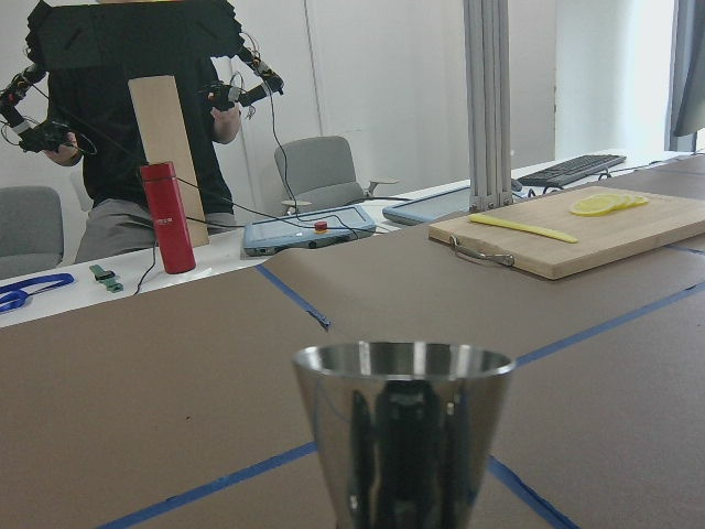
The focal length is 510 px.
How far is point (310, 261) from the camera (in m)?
0.683
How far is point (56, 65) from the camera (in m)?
1.048
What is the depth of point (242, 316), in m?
0.535
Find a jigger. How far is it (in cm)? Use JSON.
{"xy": [402, 413], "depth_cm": 18.2}
